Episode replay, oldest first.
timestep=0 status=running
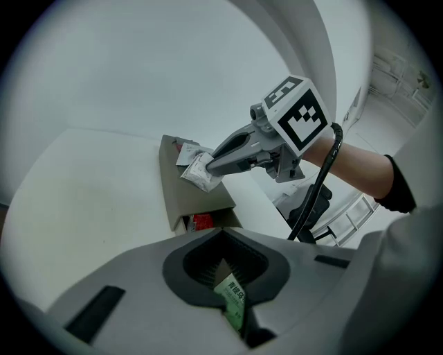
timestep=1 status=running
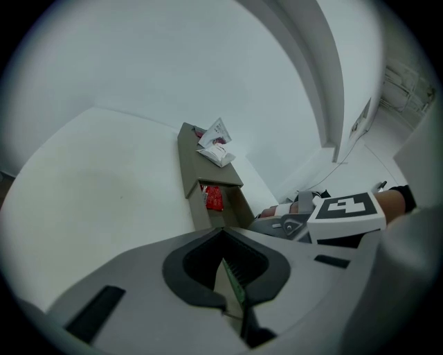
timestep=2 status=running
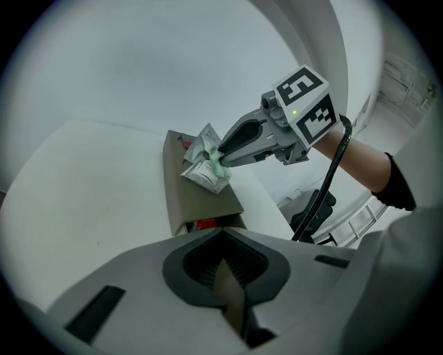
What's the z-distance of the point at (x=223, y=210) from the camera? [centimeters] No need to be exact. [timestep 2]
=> 16 centimetres
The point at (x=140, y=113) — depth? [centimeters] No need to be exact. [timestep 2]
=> 25 centimetres
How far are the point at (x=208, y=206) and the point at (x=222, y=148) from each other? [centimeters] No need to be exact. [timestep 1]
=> 14 centimetres
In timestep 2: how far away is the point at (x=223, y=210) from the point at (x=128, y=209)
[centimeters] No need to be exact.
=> 16 centimetres
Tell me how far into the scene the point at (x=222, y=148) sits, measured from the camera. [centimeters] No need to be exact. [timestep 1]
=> 26 centimetres
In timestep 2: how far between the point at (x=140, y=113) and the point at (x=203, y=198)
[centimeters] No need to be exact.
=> 34 centimetres
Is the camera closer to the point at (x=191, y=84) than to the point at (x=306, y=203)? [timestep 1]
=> nope
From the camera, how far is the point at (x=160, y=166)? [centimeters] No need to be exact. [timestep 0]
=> 25 centimetres
